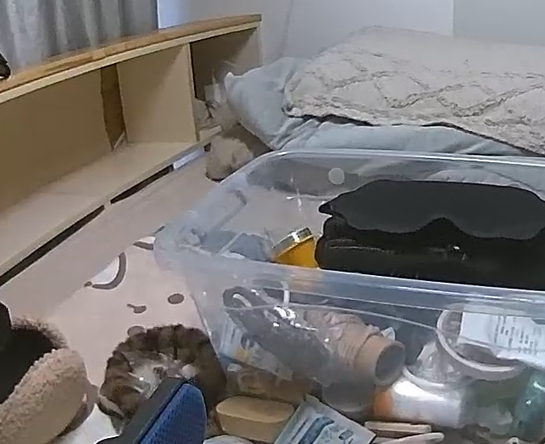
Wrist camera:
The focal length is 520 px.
greater camera distance (the spot at column 121, row 316, the spot at column 366, row 233) = The spot at column 121, row 316
the fluffy slipper at pixel column 18, row 396 z distance from camera = 43.6 cm
depth of the spot at column 3, row 238 = 92.7 cm
the spot at column 457, row 303 to the fluffy slipper at pixel column 18, row 396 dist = 40.0 cm
the spot at column 457, row 303 distance from viewpoint = 32.4 cm
range to the spot at column 437, row 413 = 40.9 cm
the spot at column 200, row 205 camera depth = 52.5 cm
